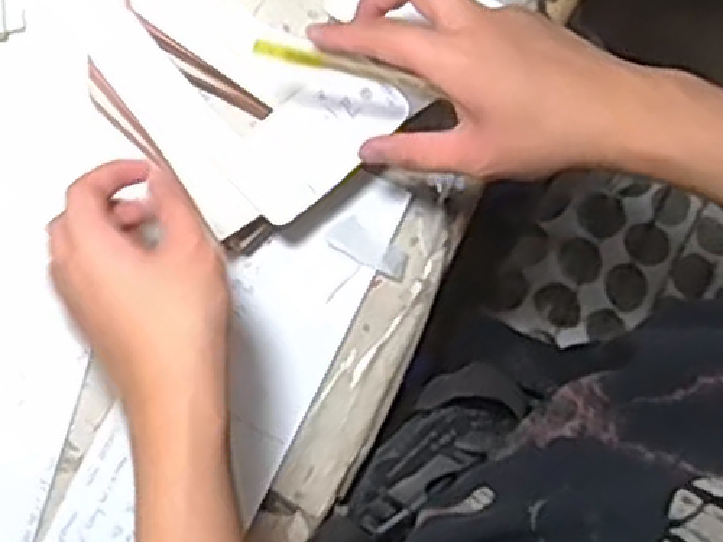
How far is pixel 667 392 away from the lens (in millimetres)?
407

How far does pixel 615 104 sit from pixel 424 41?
0.094m

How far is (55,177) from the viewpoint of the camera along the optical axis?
0.572 meters

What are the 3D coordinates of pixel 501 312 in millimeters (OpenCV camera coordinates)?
(112, 33, 888)

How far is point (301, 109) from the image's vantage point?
1.851ft

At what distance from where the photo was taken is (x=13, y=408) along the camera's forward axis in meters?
0.556

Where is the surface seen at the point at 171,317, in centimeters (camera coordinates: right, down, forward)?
(-8.5, 2.1, 44.2)

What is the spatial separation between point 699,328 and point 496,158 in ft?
0.492

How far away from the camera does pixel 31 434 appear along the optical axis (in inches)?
21.86

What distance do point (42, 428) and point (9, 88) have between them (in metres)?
0.203

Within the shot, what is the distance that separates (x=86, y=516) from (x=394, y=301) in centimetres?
21.3

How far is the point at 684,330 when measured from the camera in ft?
1.304

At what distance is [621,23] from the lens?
1.655 metres

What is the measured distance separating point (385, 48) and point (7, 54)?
233 millimetres

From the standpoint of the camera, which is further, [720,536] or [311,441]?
[311,441]

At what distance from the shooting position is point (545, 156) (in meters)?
0.506

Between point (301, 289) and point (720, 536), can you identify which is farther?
point (301, 289)

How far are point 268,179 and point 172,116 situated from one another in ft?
0.213

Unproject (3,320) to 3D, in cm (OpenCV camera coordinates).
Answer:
(-20.7, 3.0, 55.9)

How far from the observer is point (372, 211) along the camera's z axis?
59.5 cm
